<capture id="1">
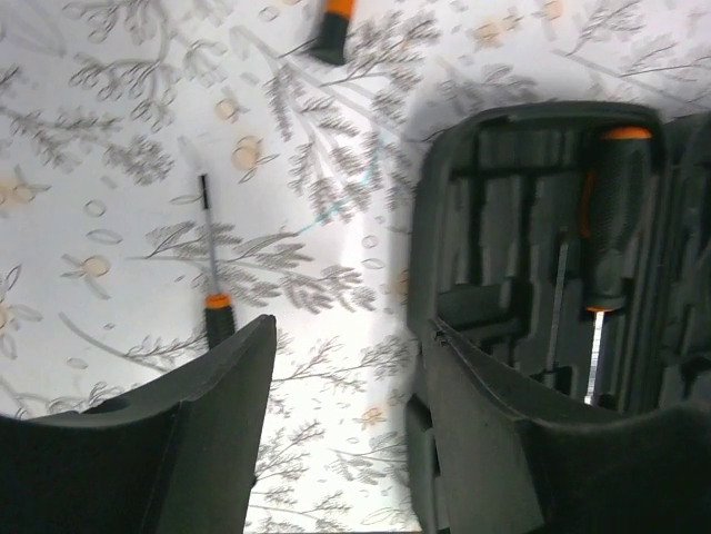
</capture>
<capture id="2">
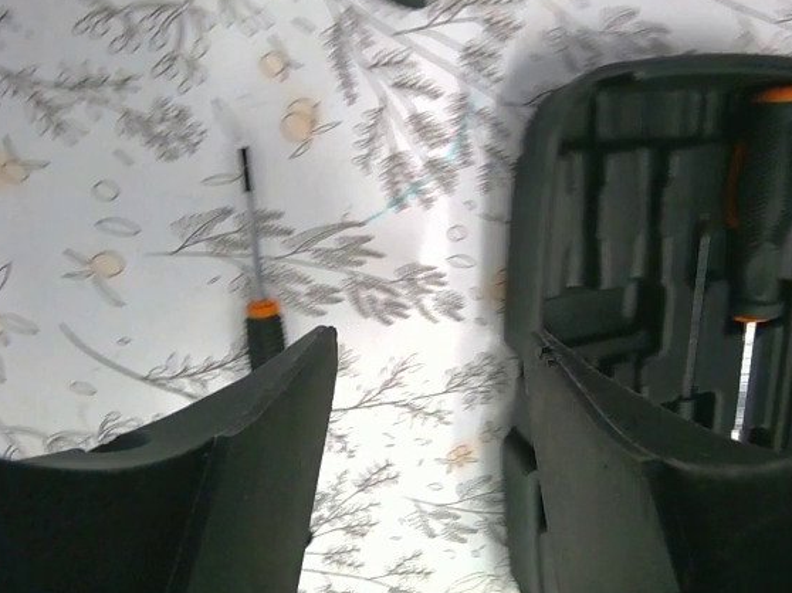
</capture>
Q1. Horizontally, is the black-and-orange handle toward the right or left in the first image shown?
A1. left

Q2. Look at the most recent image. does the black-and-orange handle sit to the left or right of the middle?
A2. left

